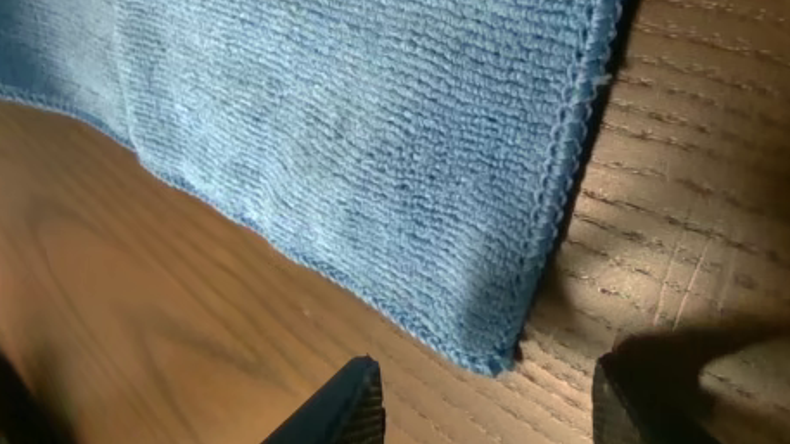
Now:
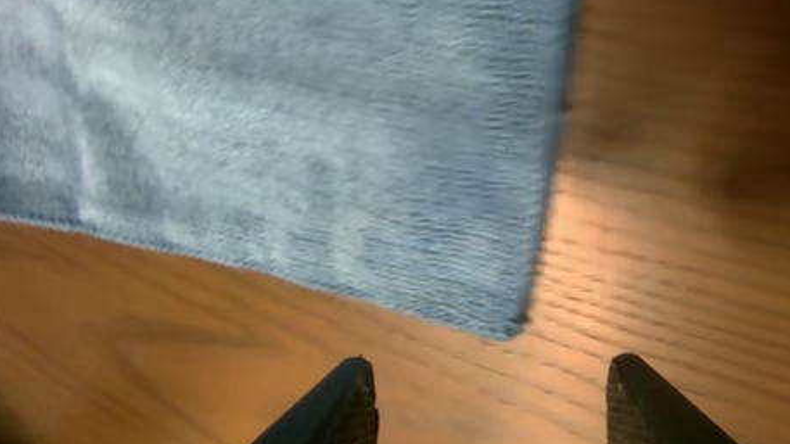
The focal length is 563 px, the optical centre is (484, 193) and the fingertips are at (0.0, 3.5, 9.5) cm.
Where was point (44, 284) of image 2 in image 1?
[96, 259]
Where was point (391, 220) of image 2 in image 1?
[376, 193]
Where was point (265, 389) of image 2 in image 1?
[261, 420]
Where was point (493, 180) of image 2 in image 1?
[500, 156]
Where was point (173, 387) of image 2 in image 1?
[184, 397]
